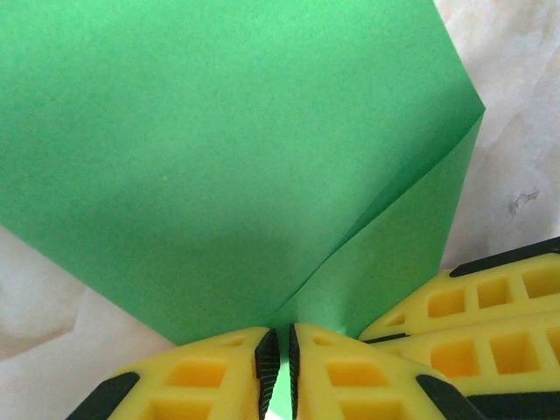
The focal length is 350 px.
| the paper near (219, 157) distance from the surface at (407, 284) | 6.8 cm |
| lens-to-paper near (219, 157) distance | 7.2 cm |
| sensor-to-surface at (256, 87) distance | 7.1 cm |
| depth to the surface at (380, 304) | 10.0 cm |
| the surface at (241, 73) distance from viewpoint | 6.9 cm |
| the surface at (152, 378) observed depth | 6.2 cm |
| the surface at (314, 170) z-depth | 8.1 cm |
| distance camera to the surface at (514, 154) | 11.0 cm |
